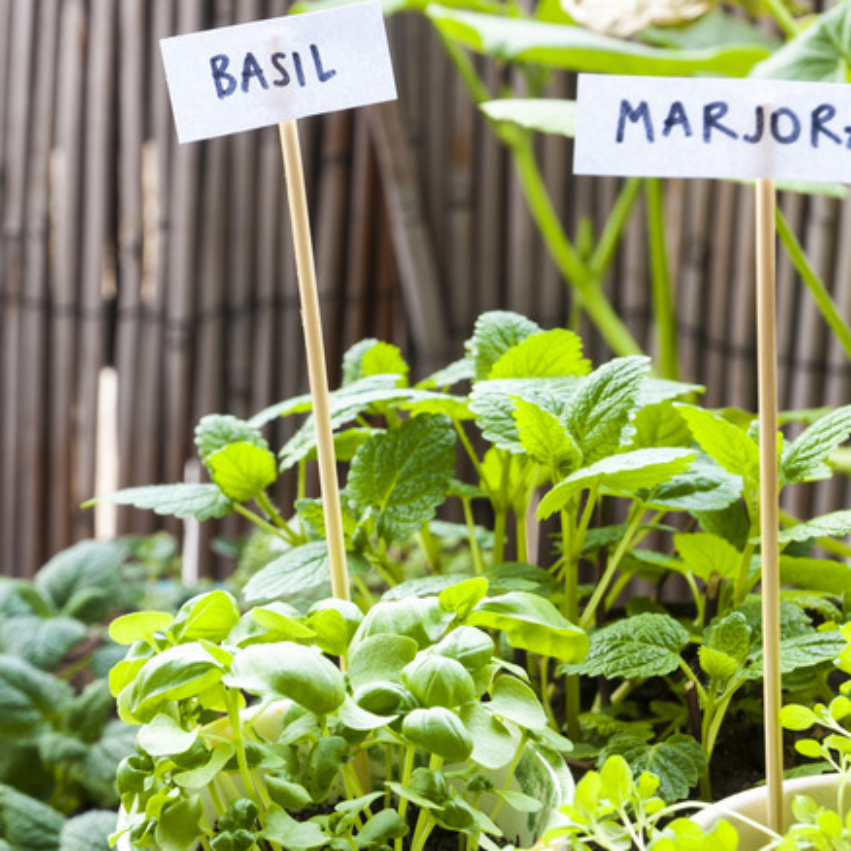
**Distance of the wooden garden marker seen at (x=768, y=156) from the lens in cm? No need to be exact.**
38 cm

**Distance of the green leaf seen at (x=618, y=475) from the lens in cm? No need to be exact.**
40 cm

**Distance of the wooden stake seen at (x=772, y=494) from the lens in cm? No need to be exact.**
38 cm

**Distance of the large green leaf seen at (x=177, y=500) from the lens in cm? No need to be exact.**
45 cm

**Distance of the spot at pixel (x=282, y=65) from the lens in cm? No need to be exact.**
42 cm

